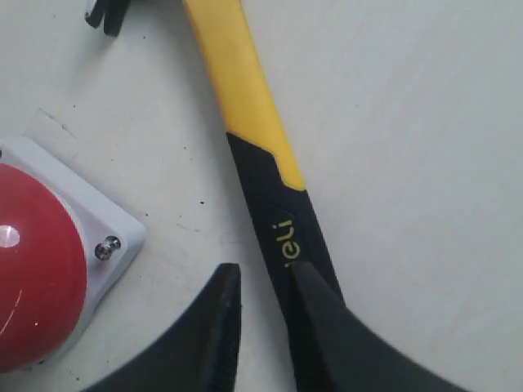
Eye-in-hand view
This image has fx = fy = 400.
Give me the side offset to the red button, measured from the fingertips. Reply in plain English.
The side offset from the fingertips to the red button works out to 8.4 cm to the left.
